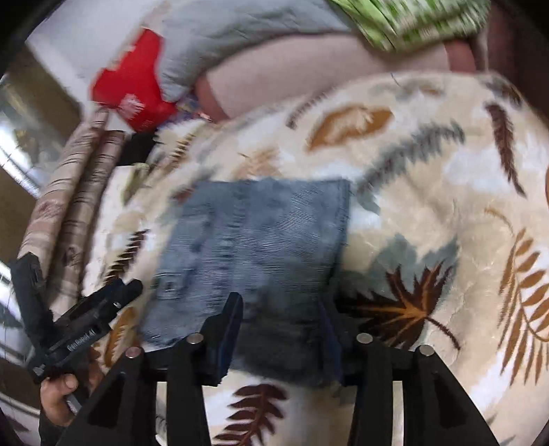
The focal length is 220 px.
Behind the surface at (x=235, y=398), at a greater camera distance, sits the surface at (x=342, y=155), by 4.5 inches.
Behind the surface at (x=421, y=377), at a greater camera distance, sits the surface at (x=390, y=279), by 4.2 inches.
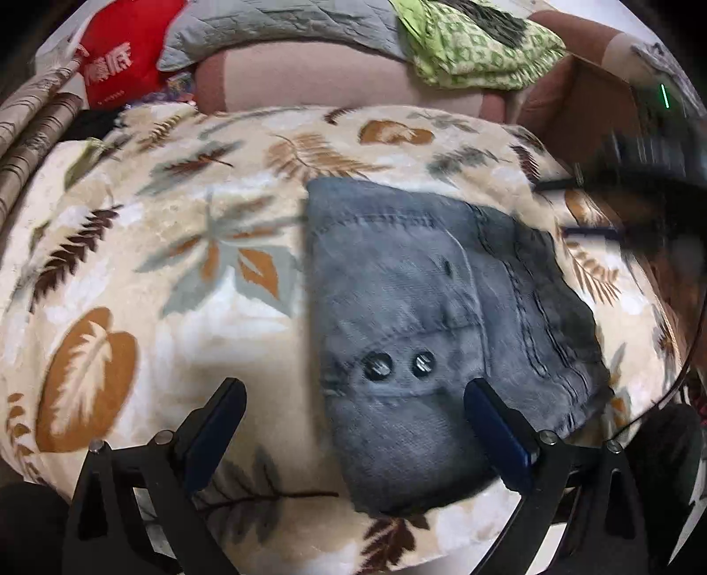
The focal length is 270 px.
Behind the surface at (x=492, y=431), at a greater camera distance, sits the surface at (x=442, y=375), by 1.6 inches.
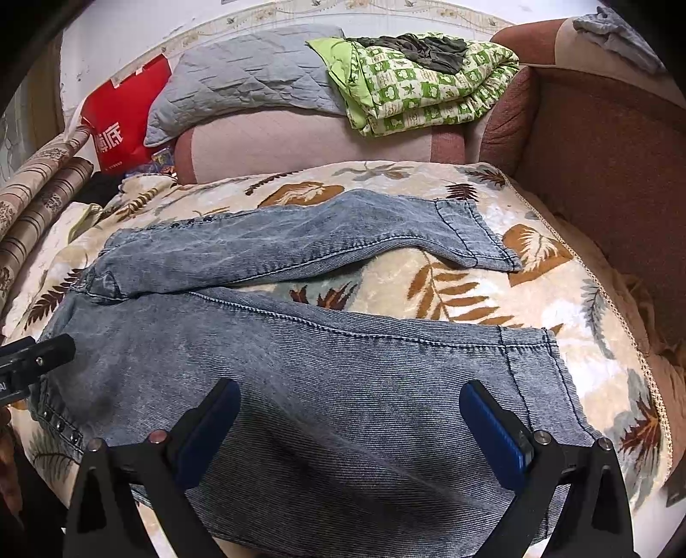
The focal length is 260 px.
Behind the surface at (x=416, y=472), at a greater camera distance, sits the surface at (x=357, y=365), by 2.2 inches.
